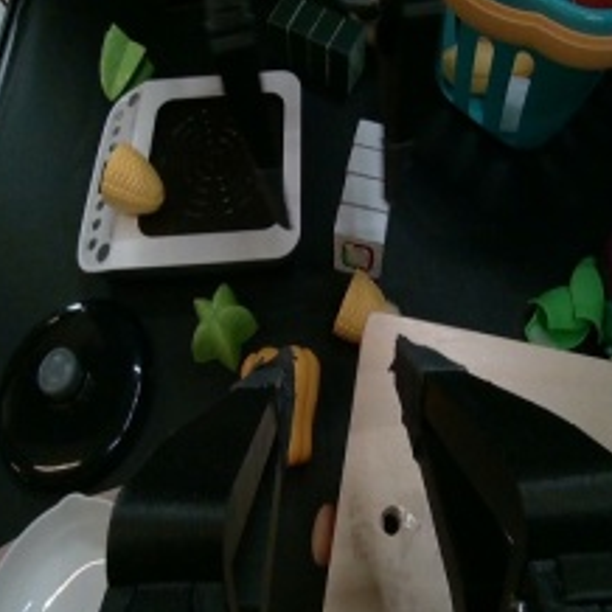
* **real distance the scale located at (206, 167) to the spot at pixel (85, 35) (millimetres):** 247
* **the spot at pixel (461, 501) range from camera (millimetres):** 85
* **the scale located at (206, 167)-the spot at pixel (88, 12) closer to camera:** scale located at (206, 167)
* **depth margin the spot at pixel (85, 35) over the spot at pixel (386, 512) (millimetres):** 316
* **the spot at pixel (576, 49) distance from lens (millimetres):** 280
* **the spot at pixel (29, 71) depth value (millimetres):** 486
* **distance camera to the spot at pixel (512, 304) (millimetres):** 330
